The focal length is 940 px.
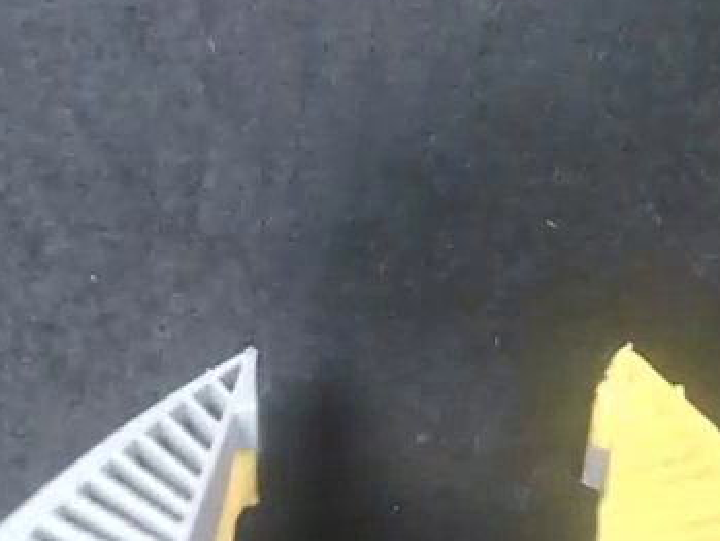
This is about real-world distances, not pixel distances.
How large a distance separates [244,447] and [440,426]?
0.040 m

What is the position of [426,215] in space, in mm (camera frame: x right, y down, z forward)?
(10, -8, 138)

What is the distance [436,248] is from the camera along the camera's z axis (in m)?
0.139

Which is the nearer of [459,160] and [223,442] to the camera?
[223,442]

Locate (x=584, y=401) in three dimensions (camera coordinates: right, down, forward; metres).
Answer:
(0.035, 0.020, 0.146)

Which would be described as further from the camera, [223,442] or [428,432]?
[428,432]

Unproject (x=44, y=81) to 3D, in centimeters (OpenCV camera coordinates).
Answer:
(-4.4, -2.6, 13.1)

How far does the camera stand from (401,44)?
0.433 feet

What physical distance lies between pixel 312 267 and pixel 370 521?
42 mm

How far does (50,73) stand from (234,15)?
0.027 meters

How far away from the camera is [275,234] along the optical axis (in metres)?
0.137

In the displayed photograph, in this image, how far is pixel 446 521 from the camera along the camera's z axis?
149 mm

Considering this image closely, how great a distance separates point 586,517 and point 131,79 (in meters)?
0.096

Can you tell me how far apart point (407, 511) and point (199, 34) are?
0.258ft

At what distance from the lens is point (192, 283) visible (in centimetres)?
13.8

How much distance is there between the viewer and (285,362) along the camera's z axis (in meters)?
0.142

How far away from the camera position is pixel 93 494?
9.8 cm

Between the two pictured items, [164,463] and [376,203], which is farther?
[376,203]

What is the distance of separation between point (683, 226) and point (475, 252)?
31mm

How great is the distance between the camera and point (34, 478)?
0.144 metres

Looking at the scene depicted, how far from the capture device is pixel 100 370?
0.141 m
